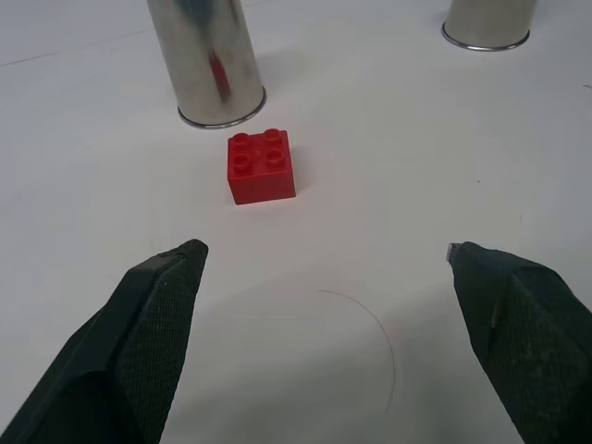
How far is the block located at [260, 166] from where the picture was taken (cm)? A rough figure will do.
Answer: Around 17cm.
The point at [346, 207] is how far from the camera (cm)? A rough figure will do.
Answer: Around 18cm.
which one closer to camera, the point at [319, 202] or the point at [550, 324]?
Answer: The point at [550, 324].
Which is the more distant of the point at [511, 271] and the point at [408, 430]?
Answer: The point at [408, 430].
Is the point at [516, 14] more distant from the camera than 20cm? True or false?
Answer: True.
